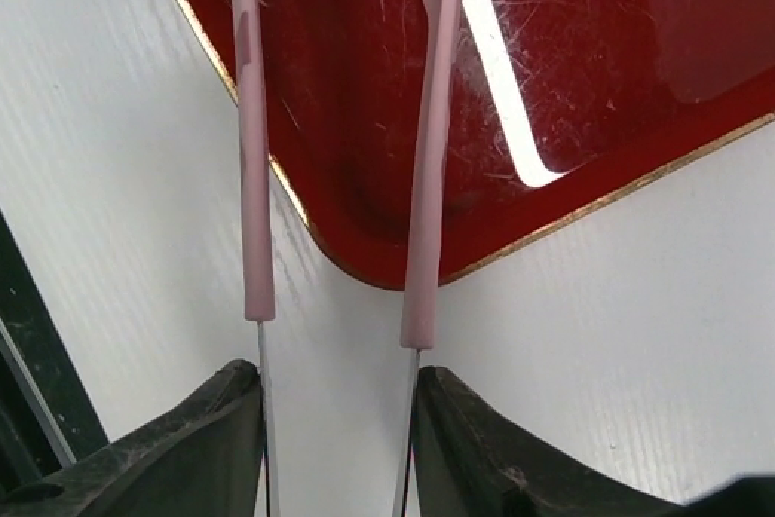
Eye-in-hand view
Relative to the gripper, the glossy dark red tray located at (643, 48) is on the right.
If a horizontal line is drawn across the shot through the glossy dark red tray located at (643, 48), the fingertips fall below it.
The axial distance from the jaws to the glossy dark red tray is 8 cm.
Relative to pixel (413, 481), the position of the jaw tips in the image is higher.
